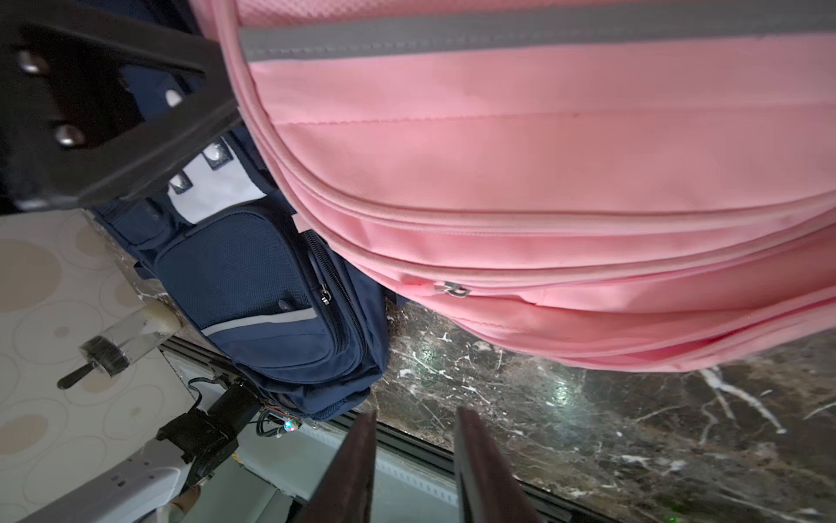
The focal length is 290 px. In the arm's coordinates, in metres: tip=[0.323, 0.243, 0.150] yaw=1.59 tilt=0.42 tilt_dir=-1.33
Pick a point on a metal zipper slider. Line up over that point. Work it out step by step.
Metal zipper slider: at (452, 288)
Going straight down, the gripper lands at: (468, 305)
Offset right in the picture ≈ -0.009 m
Offset up in the picture ≈ 0.006 m
Picture right, in the arm's axes = (cos(yaw), sin(yaw)) = (cos(1.59), sin(1.59)) = (-0.019, 1.000)
Picture up, in the arm's axes = (-sin(yaw), cos(yaw)) = (-1.000, -0.019)
Move = offset right * picture right + offset up * picture up = -0.009 * (-0.019, 1.000) + 0.006 * (-1.000, -0.019) = (-0.006, -0.009) m
Target = tip + move = (0.323, 0.243) + (-0.006, -0.009) = (0.317, 0.234) m
Distance to move = sqrt((-0.006)^2 + (-0.009)^2) = 0.011 m
Lined up before the move (within 0.02 m)? 0.011 < 0.02, so yes
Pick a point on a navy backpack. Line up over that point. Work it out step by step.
Navy backpack: at (252, 280)
Going straight down, the gripper lands at: (468, 305)
Offset right in the picture ≈ -0.214 m
Offset up in the picture ≈ -0.070 m (as if seen from straight overhead; perspective puts the point's pixel above the landing spot)
Picture right, in the arm's axes = (cos(yaw), sin(yaw)) = (cos(1.59), sin(1.59)) = (-0.019, 1.000)
Picture up, in the arm's axes = (-sin(yaw), cos(yaw)) = (-1.000, -0.019)
Move = offset right * picture right + offset up * picture up = -0.214 * (-0.019, 1.000) + (-0.070) * (-1.000, -0.019) = (0.074, -0.213) m
Target = tip + move = (0.323, 0.243) + (0.074, -0.213) = (0.397, 0.030) m
Distance to move = sqrt(0.074^2 + (-0.213)^2) = 0.225 m
Lined up before the move (within 0.02 m)? 0.225 >= 0.02, so no
